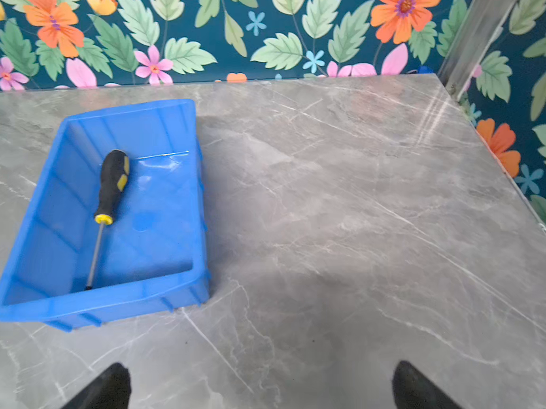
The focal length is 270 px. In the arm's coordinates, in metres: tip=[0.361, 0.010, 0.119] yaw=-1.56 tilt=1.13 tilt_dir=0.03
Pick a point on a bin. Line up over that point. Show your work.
Bin: pixel (99, 300)
Where the gripper would land: (260, 407)
Error right in the picture ~ -0.097 m
Error up in the picture ~ 0.050 m
Picture right, in the arm's axes = (cos(yaw), sin(yaw)) = (cos(-1.56), sin(-1.56)) = (0.011, -1.000)
Picture up, in the arm's axes = (-sin(yaw), cos(yaw)) = (1.000, 0.011)
Move = error right * picture right + error up * picture up = -0.097 * (0.011, -1.000) + 0.050 * (1.000, 0.011) = (0.049, 0.098) m
New position = tip + move = (0.361, 0.010) + (0.049, 0.098) = (0.410, 0.108) m
Distance to move = sqrt(0.049**2 + 0.098**2) = 0.110 m
Lined up to begin with (within 0.02 m)? 0.110 >= 0.02, so no
